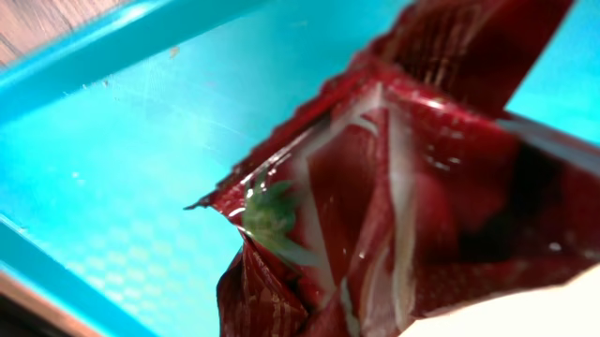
**Question:** What distance is pixel <90, 193> from the camera at? A rough figure will do.
**Answer:** about 16cm

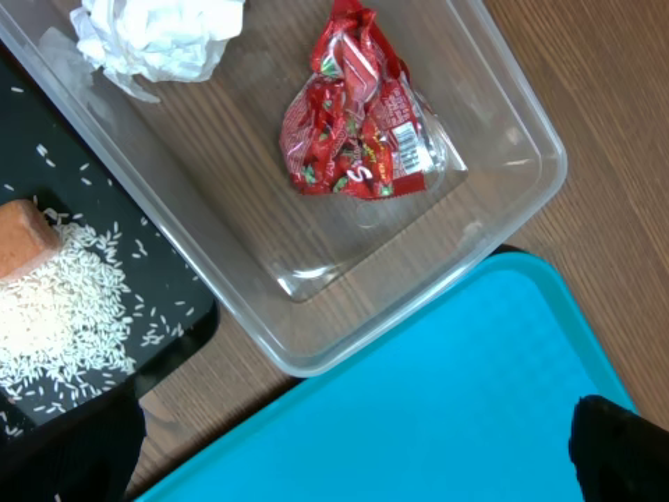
**Question:** What distance is pixel <14, 211> from the camera at? A rough figure will do.
**Answer:** about 27cm

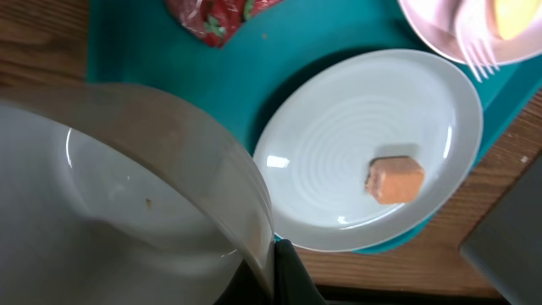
**Question:** What distance is pixel <156, 28> from the camera at? A rough figure will do.
**Answer:** about 16cm

